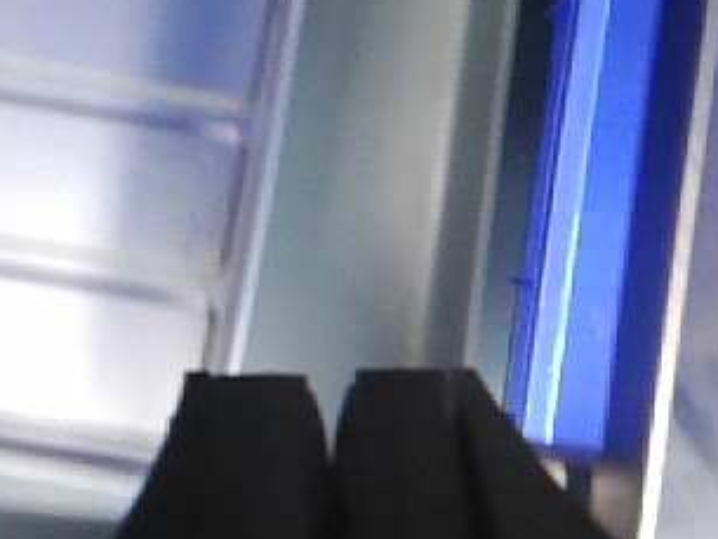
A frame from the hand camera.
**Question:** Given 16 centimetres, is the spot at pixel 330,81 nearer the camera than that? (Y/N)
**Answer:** N

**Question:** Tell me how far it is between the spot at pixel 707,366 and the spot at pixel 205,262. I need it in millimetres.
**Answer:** 114

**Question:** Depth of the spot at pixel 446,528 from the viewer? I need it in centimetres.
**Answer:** 9.0

